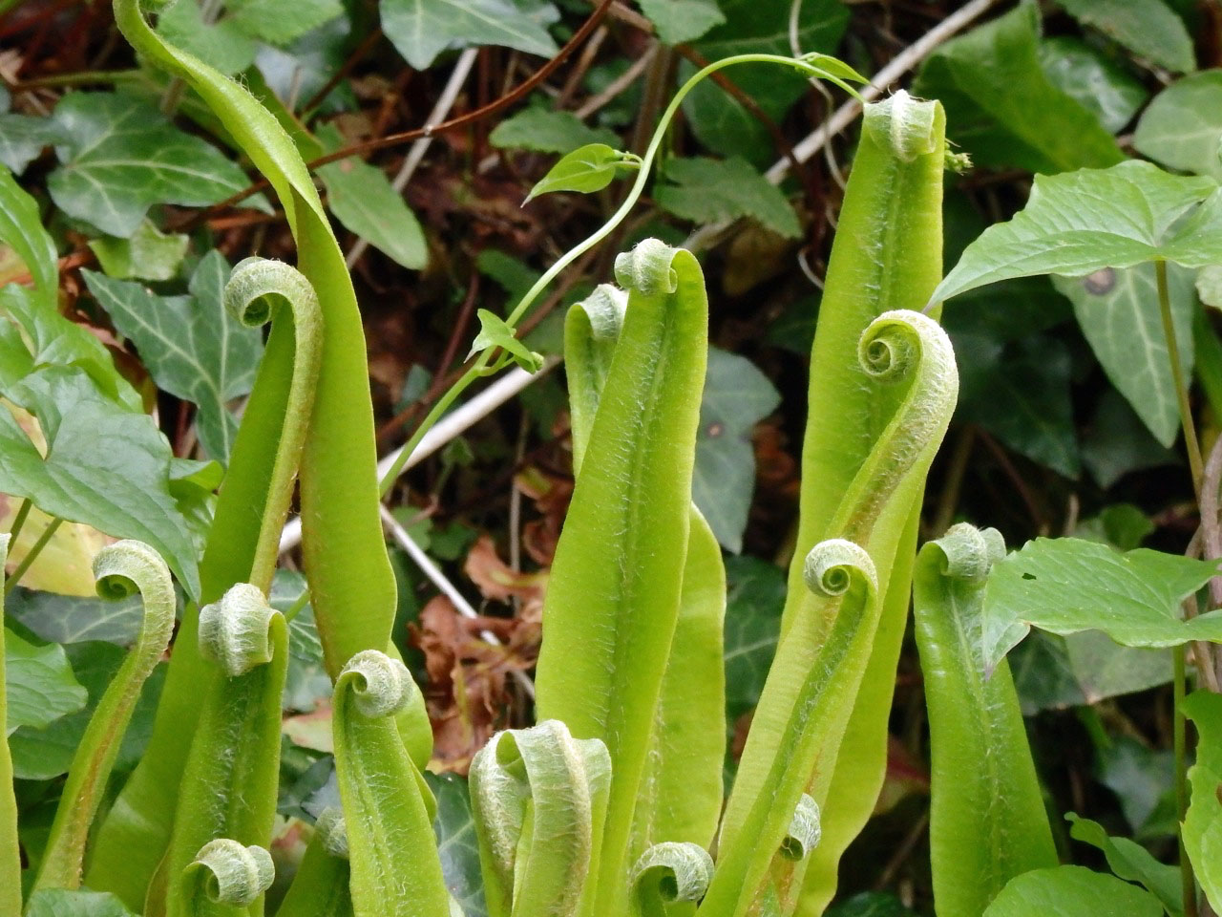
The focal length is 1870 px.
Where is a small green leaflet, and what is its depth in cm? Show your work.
Pixel: (190, 344)
Opposite edges: (90, 270), (236, 432)
Span in the image = sqrt((236 - 90)^2 + (432 - 270)^2) = 218 px
True span: about 7.2 cm
Distance from the camera = focal length * true span / span in the image = 1870 * 7.2 / 218 = 61.8 cm
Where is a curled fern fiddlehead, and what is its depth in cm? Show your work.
Pixel: (113, 704)
Opposite edges: (59, 885), (152, 550)
Span in the image = sqrt((152 - 59)^2 + (885 - 550)^2) = 348 px
True span: about 8.3 cm
Distance from the camera = focal length * true span / span in the image = 1870 * 8.3 / 348 = 44.6 cm
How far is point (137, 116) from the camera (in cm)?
69.9
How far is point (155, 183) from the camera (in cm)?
67.9
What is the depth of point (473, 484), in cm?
80.0
